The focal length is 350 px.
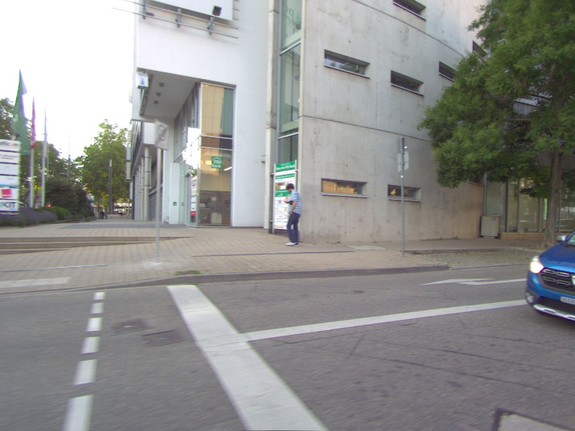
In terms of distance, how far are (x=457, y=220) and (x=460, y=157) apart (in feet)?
22.3

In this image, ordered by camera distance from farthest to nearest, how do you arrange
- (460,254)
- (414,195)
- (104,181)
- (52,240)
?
(104,181) > (414,195) > (460,254) > (52,240)

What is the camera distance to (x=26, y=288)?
6037mm

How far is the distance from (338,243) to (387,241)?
8.42 ft

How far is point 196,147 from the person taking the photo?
1602 centimetres

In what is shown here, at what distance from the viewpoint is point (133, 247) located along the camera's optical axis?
10.2m

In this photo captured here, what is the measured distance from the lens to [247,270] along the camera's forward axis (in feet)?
25.3

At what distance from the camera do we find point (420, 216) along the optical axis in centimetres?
1530

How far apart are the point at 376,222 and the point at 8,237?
469 inches

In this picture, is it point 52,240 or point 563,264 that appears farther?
point 52,240

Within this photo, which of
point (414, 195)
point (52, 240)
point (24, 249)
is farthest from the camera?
point (414, 195)

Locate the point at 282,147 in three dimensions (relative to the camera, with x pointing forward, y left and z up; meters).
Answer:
(14.20, 0.20, 2.63)

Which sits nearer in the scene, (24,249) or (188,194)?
(24,249)

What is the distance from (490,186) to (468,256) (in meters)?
10.5

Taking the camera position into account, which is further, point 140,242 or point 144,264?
point 140,242

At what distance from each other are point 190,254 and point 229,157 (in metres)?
11.1

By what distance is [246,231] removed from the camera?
14.1 m

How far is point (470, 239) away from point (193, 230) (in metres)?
13.0

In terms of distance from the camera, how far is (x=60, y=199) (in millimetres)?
32457

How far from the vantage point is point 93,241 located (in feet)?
34.6

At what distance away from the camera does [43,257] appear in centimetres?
878

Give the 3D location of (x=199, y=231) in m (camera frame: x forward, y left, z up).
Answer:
(14.02, 3.48, -0.60)

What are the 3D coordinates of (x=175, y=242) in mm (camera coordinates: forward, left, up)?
(11002, 3516, -811)
